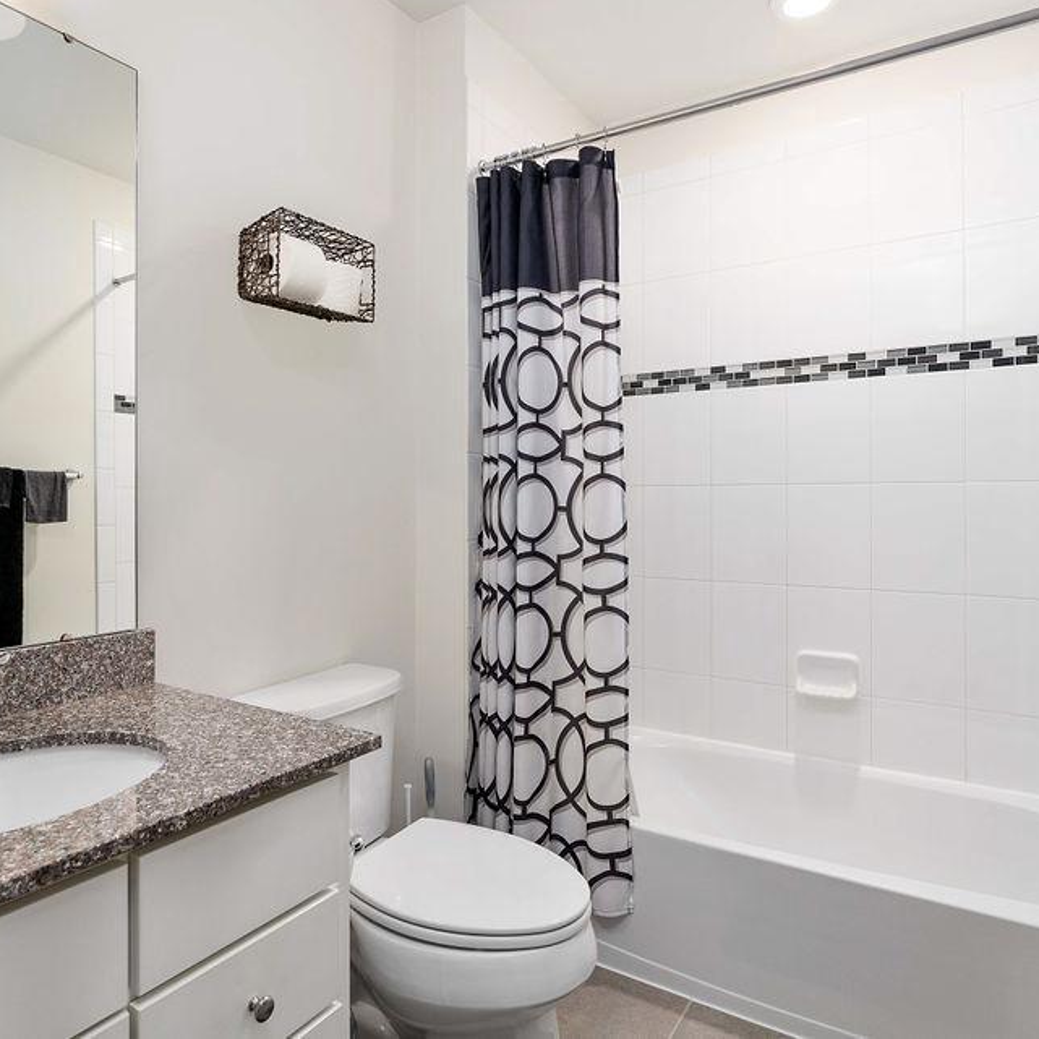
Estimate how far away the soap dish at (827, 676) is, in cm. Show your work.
Endpoints: (792, 675), (861, 675)
Actual size ≈ 20.3 cm
Size in the image = 861 − 792 = 69 px
Focal length ≈ 740 px
Depth = focal length × actual size ÷ size in the image = 740 × 20.3 ÷ 69 = 217.7 cm
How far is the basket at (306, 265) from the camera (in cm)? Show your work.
Endpoints: (237, 247), (375, 281)
Actual size ≈ 31.3 cm
Size in the image = √((375 − 237)² + (281 − 247)²) = 142 px
Depth = focal length × actual size ÷ size in the image = 740 × 31.3 ÷ 142 = 163.1 cm
